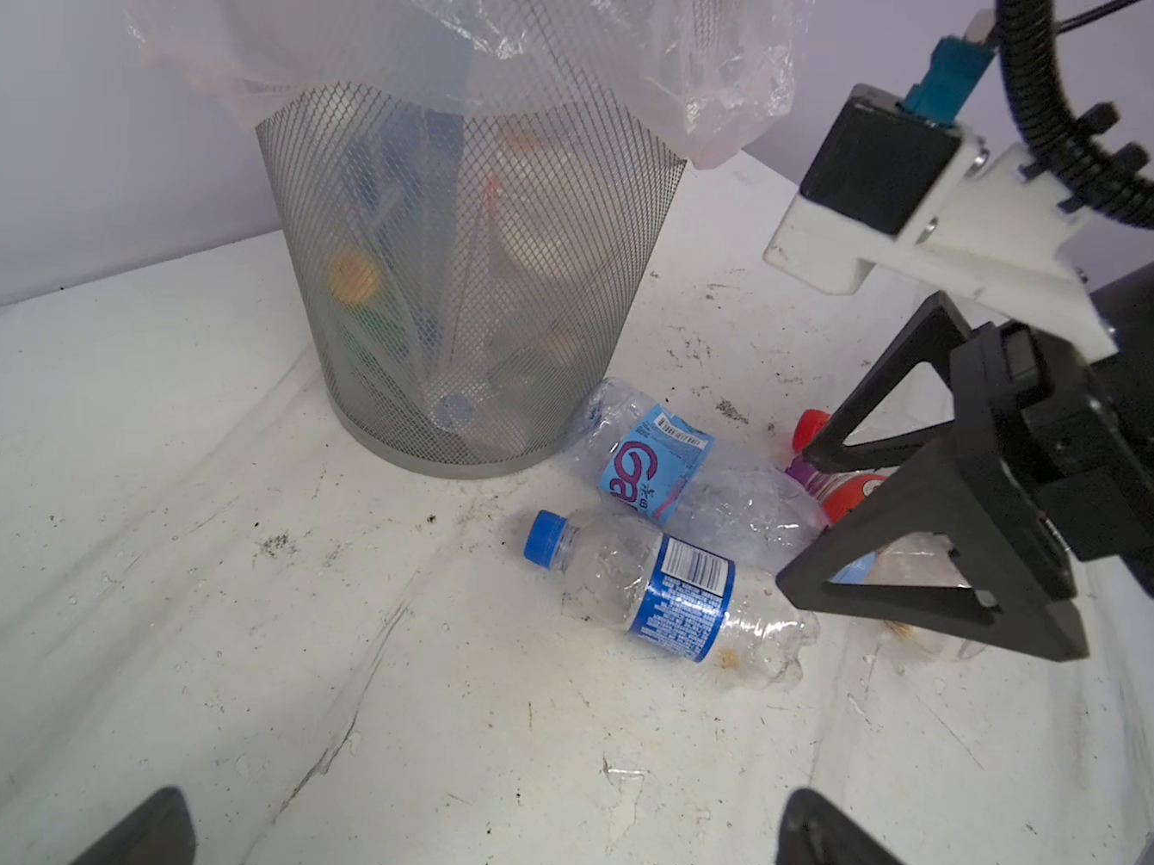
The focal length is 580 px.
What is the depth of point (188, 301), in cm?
49.0
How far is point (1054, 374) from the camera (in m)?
0.15
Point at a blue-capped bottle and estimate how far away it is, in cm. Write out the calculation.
Location: (646, 583)
Edges: (529, 535), (805, 644)
Span in the image = sqrt((805 - 529)^2 + (644 - 535)^2) = 297 px
Real span ≈ 15.4 cm
Depth = focal length * real span / span in the image = 580 * 15.4 / 297 = 30.1 cm
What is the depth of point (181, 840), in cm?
9.1
